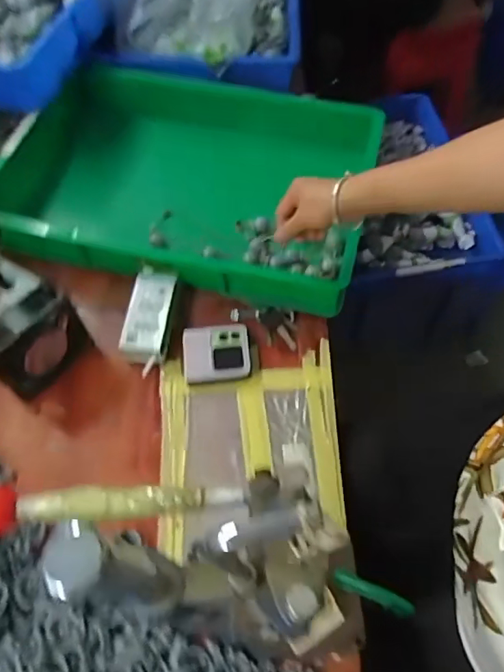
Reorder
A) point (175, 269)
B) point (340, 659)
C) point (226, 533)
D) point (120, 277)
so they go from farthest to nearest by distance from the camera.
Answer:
point (120, 277) > point (175, 269) > point (340, 659) > point (226, 533)

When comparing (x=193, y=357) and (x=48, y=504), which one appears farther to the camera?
(x=193, y=357)

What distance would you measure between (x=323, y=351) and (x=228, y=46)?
0.664m

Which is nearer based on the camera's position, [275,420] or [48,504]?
[48,504]

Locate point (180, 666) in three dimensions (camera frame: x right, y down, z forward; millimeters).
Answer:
(-71, 331, 494)

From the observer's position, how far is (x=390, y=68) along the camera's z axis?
183.5 centimetres

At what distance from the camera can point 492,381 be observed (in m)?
1.832

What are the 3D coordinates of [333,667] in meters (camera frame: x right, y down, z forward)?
(0.085, 0.344, 0.501)

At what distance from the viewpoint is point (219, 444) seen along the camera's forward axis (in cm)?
64.6

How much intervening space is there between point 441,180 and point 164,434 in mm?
433

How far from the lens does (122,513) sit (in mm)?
402

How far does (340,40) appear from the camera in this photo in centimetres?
160.2

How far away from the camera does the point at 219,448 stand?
2.112 feet

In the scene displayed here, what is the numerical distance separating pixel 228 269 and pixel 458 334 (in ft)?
4.477

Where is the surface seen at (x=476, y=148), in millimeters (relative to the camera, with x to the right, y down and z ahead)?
(198, -163, 440)

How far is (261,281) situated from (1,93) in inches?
23.17

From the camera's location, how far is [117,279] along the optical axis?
2.769ft

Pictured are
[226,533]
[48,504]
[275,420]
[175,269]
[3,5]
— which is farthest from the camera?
[3,5]

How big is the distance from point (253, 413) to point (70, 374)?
252 mm

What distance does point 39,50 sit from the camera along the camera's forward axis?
35.58 inches

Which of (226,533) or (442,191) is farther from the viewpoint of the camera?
(442,191)

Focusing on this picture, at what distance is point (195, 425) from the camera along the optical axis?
2.151 feet

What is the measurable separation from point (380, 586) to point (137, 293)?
0.478m
